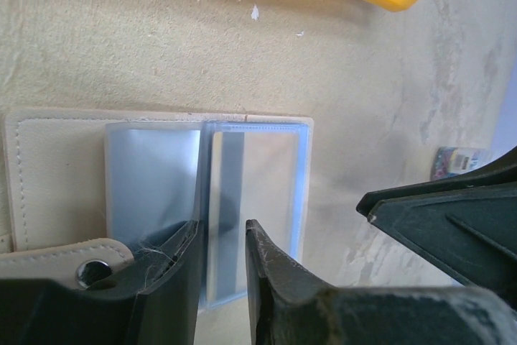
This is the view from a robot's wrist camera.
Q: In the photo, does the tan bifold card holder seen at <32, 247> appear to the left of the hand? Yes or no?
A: yes
